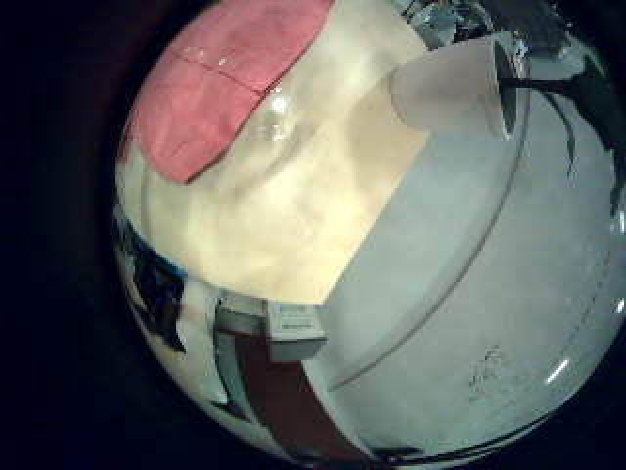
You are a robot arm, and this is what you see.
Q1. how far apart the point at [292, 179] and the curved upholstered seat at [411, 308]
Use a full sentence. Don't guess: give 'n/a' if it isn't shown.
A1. n/a

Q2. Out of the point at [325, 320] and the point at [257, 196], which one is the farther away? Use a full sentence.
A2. Checking the point at [325, 320] against the point at [257, 196], the farther from the camera turns out to be the point at [325, 320].

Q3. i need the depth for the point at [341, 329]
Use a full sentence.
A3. The picture puts the point at [341, 329] at a depth of 0.822 meters.

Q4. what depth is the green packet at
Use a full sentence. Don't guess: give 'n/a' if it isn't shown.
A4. n/a

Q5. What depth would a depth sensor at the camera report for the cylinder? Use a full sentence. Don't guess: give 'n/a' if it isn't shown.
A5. Relative to the camera, the cylinder sits at a depth of 0.150 meters.

